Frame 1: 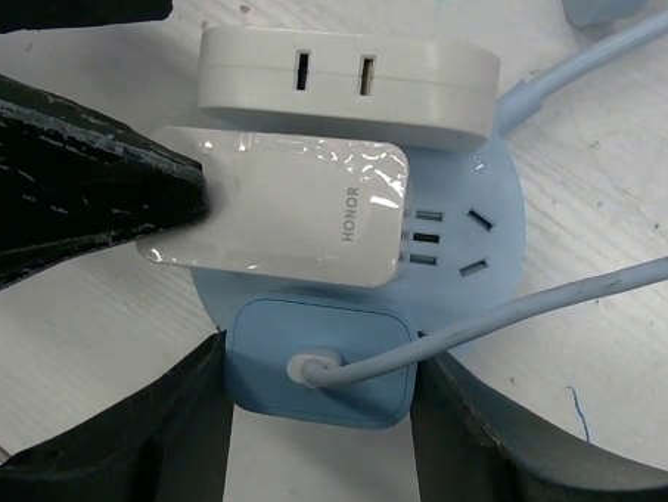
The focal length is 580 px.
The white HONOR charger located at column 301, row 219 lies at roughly 11.5 centimeters from the camera.
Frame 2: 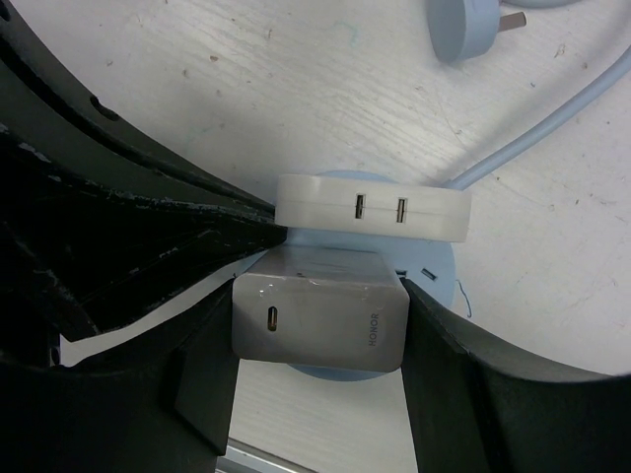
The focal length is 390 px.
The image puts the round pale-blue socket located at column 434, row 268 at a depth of 18.2 centimeters.
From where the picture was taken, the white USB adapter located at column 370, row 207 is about 11.6 centimeters away.
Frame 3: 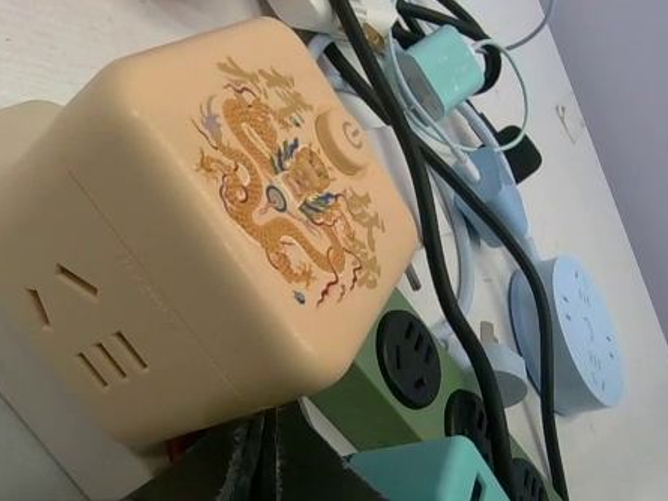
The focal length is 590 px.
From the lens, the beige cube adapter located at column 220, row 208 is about 8.0 centimeters away.
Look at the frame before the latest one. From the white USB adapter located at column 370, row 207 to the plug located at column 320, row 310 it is 3.5 centimeters.
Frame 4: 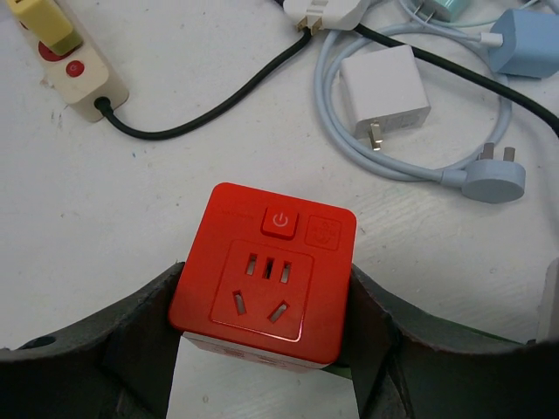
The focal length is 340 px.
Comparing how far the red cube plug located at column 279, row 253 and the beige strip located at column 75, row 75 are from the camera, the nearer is the red cube plug.
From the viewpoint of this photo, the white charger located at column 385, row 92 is 24.4 centimeters away.
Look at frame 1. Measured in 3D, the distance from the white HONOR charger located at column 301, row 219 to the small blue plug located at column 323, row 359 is 3.0 centimeters.
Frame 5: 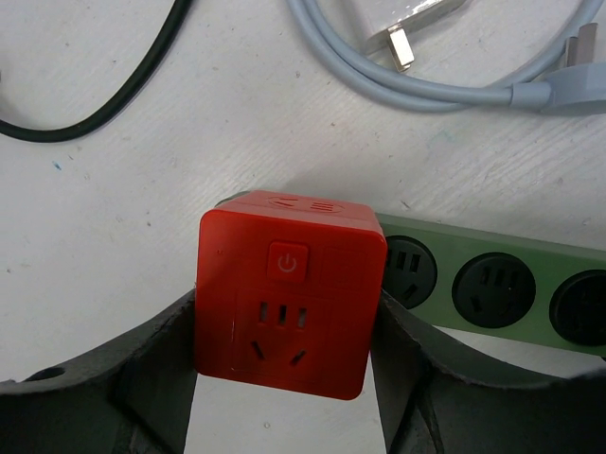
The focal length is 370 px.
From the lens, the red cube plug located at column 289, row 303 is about 11.6 centimeters away.
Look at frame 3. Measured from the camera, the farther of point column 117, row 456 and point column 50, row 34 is point column 50, row 34.
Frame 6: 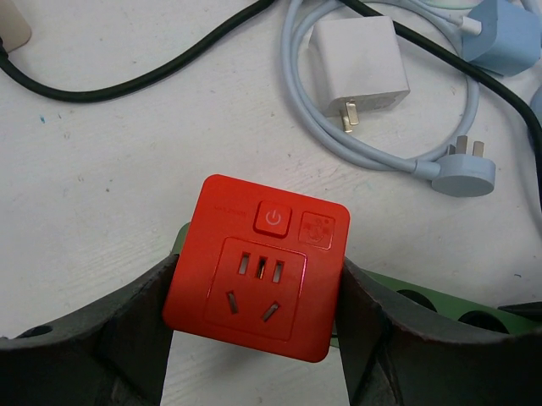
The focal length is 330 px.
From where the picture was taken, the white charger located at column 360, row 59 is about 21.1 centimeters away.
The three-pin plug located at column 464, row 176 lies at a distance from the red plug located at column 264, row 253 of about 15.0 centimeters.
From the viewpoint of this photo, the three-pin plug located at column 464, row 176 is 20.1 centimeters away.
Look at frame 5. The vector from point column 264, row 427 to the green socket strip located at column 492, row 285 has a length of 16.3 centimeters.
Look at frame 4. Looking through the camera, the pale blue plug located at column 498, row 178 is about 21.2 centimeters away.
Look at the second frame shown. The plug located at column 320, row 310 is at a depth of 12.0 centimeters.
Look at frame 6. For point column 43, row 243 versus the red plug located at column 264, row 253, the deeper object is point column 43, row 243.
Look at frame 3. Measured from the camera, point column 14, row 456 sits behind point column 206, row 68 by 3.9 centimeters.
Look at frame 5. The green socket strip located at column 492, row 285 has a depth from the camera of 16.7 centimeters.
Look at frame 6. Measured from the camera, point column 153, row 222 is 20.7 centimeters away.
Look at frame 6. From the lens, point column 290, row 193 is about 12.6 centimeters away.
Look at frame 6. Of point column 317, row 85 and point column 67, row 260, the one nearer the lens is point column 67, row 260.
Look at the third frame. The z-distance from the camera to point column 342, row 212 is 10.1 centimeters.
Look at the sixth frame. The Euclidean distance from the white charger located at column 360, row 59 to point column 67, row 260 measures 22.1 centimeters.
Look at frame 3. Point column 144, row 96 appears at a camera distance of 7.7 centimeters.
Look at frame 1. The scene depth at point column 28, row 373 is 21.4 centimeters.
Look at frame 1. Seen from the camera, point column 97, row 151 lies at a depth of 9.5 centimeters.
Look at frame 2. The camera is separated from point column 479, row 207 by 20.4 centimeters.
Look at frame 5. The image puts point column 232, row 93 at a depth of 19.3 centimeters.
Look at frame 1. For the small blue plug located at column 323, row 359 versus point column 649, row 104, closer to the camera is the small blue plug located at column 323, row 359.
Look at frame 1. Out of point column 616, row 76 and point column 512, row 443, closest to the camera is point column 512, row 443.
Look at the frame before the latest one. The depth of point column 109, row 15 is 19.2 centimeters.
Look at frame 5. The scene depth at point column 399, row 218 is 18.9 centimeters.
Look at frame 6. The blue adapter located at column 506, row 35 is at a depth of 21.8 centimeters.
